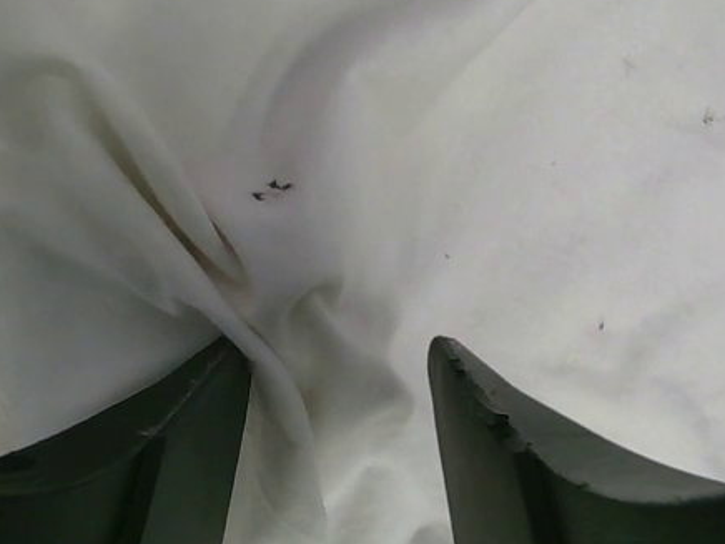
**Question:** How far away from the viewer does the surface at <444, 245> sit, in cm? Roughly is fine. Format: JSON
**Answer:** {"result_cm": 17}

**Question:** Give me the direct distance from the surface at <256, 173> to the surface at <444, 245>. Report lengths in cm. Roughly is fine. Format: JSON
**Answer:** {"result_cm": 5}

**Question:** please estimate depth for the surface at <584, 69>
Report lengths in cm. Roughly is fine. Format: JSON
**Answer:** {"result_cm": 18}

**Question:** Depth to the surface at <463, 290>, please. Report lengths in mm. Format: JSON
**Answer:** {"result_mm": 175}

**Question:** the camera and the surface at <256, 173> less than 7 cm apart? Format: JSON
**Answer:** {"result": false}

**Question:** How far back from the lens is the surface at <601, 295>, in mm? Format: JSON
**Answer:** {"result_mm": 202}

